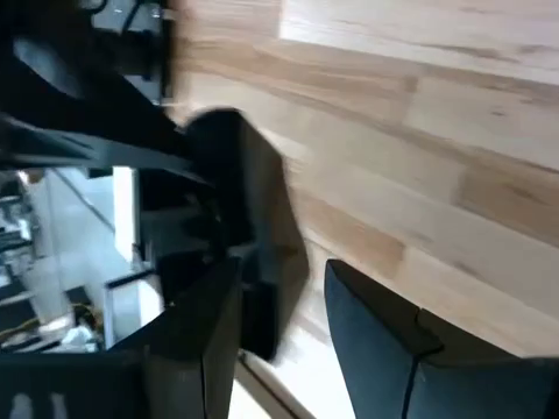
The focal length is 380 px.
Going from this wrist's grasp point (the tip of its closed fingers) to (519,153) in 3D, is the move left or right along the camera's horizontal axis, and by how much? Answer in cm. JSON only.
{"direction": "right", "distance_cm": 14.3}

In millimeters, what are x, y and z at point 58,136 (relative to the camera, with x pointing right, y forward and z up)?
(-82, 134, 27)

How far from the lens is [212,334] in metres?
0.062

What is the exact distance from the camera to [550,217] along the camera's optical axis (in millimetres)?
235

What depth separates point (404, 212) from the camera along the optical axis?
0.301 m

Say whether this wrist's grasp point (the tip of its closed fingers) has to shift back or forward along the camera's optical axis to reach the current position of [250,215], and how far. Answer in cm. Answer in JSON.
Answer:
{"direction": "forward", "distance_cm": 2.5}

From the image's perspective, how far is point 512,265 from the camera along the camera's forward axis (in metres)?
0.255

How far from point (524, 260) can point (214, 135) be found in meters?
0.221

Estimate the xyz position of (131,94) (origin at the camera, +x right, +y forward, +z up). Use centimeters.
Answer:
(-5.9, 14.6, 4.5)

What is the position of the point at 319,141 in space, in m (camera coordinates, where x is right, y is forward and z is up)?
(0.036, 0.346, 0.062)

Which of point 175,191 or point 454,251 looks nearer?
point 175,191

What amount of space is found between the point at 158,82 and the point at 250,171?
16.49 inches

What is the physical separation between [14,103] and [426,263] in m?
0.280

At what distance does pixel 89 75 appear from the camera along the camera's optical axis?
137 millimetres

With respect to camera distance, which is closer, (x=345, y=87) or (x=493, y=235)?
(x=493, y=235)

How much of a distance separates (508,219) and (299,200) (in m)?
0.182

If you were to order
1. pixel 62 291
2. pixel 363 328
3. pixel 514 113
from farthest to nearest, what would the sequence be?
1. pixel 62 291
2. pixel 514 113
3. pixel 363 328

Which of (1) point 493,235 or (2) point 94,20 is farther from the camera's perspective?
(2) point 94,20

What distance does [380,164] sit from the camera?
307 mm

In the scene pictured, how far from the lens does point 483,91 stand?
0.245 meters

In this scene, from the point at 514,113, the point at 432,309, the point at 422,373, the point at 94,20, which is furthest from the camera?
the point at 94,20

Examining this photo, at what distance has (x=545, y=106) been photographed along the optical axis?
0.738 ft

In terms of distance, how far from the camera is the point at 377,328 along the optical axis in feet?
0.242

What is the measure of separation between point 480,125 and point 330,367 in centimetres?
27.6

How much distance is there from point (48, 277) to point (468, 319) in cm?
473.4

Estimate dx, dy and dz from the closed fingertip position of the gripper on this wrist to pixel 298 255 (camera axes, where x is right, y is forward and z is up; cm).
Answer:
(0.4, 3.9, 0.2)

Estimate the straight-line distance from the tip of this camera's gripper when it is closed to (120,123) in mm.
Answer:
88
